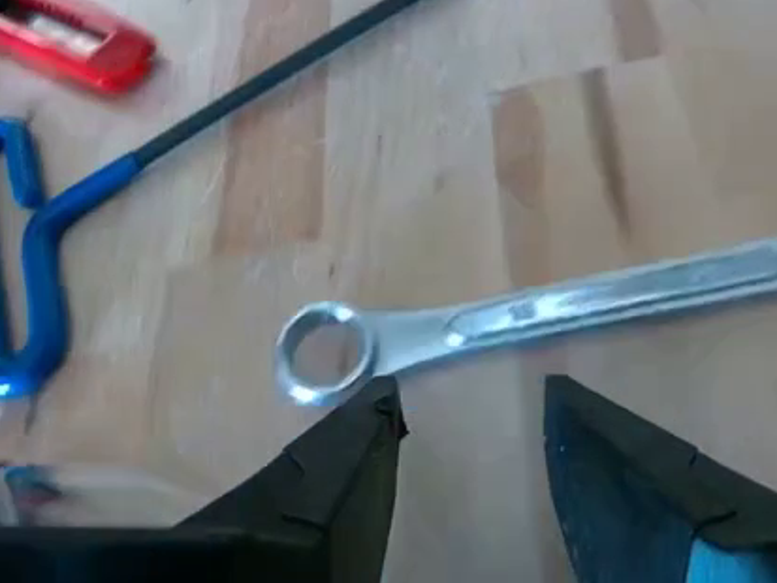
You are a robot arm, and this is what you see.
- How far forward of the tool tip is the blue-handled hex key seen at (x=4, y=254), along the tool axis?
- Something like 7 centimeters.
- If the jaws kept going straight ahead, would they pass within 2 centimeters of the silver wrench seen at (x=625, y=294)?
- No.
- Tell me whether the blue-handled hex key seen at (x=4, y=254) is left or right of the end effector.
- Confirmed: left.
